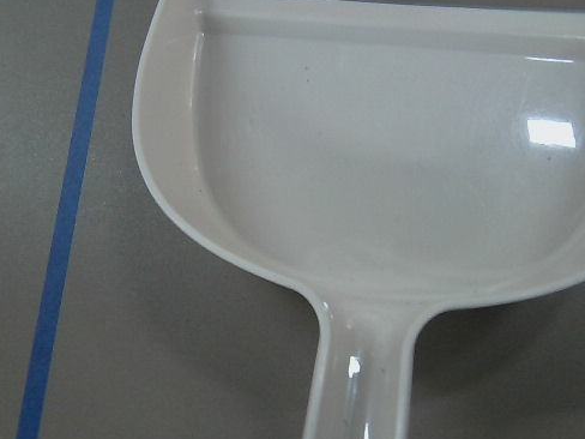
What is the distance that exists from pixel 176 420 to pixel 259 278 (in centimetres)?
7.0

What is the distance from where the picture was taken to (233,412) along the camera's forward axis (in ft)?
0.78

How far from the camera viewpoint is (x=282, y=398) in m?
0.24

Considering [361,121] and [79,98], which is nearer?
[361,121]

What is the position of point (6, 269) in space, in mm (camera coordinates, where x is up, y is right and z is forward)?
(-24, -137, 273)

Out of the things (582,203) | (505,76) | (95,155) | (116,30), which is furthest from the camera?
(116,30)

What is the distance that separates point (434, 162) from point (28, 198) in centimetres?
19.9

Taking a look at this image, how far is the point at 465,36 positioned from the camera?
0.894 feet

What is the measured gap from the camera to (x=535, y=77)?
0.26 meters

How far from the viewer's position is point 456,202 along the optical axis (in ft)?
0.82

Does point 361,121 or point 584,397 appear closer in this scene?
point 584,397

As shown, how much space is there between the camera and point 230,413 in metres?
0.24

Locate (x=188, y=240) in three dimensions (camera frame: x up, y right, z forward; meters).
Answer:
(-0.010, -0.049, 0.265)

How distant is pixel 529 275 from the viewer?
0.23 m

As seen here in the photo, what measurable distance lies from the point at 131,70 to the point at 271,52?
2.94 inches

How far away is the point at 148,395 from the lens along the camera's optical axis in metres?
0.25

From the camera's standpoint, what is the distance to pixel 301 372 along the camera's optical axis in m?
0.24

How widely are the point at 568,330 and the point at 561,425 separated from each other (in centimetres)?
3.8

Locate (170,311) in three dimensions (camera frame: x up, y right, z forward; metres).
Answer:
(-0.042, -0.055, 0.256)

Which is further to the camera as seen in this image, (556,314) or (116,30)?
(116,30)

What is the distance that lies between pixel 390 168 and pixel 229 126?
82mm

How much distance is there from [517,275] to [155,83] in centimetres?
18.6

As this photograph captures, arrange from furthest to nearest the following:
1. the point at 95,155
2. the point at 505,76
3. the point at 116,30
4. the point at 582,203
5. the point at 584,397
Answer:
1. the point at 116,30
2. the point at 95,155
3. the point at 505,76
4. the point at 582,203
5. the point at 584,397
